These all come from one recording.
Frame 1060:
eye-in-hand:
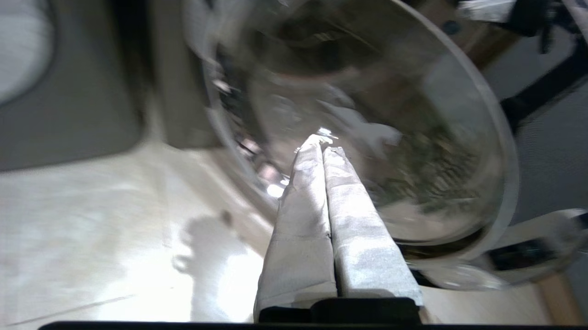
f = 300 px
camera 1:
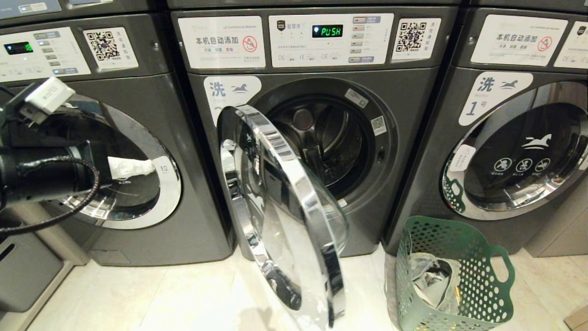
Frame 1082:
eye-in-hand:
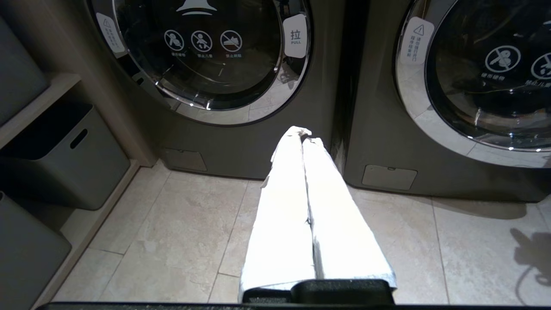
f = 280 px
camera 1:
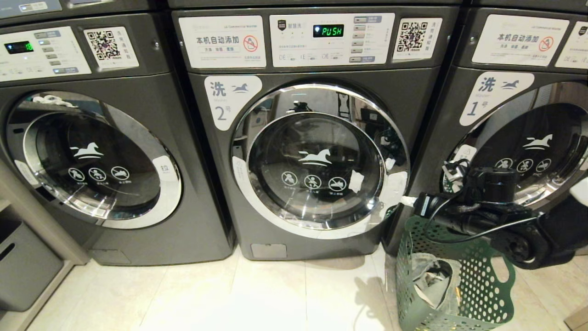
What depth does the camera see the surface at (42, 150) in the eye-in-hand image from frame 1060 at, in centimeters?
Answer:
68.2 cm
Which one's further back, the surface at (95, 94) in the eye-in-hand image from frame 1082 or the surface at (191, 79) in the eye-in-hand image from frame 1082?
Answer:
The surface at (95, 94) in the eye-in-hand image from frame 1082
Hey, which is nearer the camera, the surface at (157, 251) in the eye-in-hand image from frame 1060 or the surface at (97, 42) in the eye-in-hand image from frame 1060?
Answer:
The surface at (97, 42) in the eye-in-hand image from frame 1060
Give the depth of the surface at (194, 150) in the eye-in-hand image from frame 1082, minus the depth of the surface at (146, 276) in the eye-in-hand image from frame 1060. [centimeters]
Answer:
22.3 cm
